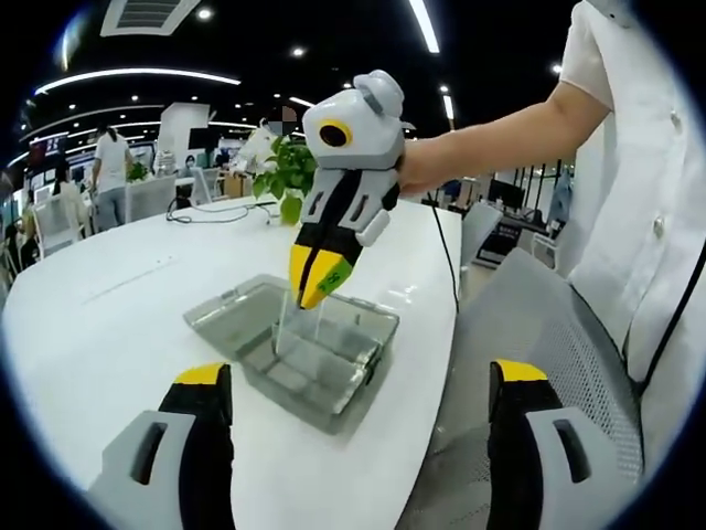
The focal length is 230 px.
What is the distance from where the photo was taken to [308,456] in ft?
0.476

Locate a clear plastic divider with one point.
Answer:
[296, 332]

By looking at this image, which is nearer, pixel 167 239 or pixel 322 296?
pixel 322 296

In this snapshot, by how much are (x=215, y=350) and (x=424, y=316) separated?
319 millimetres

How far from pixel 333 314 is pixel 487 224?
1.062m

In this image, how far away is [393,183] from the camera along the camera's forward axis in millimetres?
182

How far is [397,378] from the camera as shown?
0.246 m

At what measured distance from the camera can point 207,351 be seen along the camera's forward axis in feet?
0.752

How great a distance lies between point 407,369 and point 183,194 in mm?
3068

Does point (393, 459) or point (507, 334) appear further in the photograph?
point (507, 334)

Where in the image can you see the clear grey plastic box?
[325,407]

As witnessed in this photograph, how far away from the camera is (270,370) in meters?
0.228

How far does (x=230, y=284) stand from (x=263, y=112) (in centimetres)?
578.9

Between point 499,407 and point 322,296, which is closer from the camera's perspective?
point 499,407

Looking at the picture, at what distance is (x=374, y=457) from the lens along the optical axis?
15.1cm

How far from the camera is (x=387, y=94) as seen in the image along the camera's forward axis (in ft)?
0.461

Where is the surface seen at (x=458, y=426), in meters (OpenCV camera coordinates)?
(0.106, 0.172, 0.184)

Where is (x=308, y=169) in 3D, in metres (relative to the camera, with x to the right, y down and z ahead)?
(-0.149, -0.283, 0.647)

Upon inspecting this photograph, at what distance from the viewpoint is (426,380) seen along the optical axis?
0.803ft
